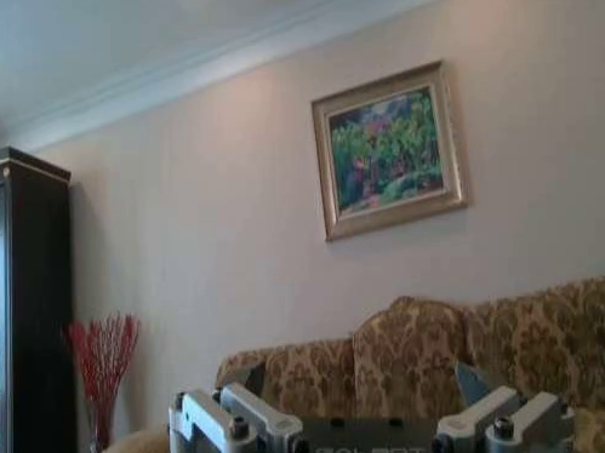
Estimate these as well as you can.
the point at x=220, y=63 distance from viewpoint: 2.64 m.
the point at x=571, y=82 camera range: 1.94 m.
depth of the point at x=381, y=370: 1.78 m.
